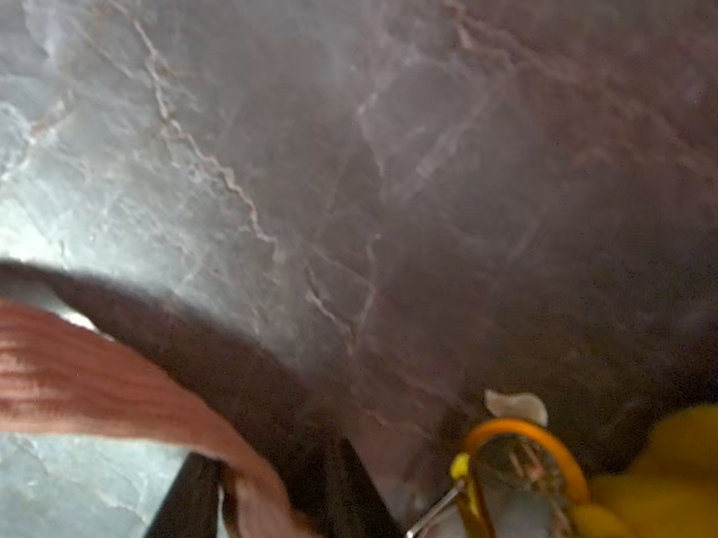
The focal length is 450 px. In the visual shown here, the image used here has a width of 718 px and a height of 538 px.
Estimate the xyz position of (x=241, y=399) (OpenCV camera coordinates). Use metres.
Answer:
(-0.026, 0.026, 0.096)

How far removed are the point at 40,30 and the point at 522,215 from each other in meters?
0.097

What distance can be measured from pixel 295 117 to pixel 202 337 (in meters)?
0.046

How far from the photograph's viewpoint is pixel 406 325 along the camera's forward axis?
98 mm

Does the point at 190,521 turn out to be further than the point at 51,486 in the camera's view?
No

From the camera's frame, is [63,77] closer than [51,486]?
Yes

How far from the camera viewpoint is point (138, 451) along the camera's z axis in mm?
95

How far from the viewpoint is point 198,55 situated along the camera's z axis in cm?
7.4

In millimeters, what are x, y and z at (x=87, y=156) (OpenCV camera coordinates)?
(-52, -20, 74)

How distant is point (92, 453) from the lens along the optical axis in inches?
3.67

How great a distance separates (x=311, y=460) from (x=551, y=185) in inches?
2.87

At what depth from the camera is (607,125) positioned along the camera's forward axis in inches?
3.66

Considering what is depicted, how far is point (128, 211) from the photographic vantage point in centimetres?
7.9

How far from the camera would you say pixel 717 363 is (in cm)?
11.4

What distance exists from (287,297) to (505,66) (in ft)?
0.189

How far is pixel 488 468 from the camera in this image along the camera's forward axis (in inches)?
4.40

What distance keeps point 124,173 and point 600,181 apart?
0.301 feet

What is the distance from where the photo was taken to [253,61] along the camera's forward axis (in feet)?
0.249

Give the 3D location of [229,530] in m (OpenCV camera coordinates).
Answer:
(-0.027, 0.049, 0.092)

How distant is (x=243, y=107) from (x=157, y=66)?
17 mm

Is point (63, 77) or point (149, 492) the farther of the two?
point (149, 492)
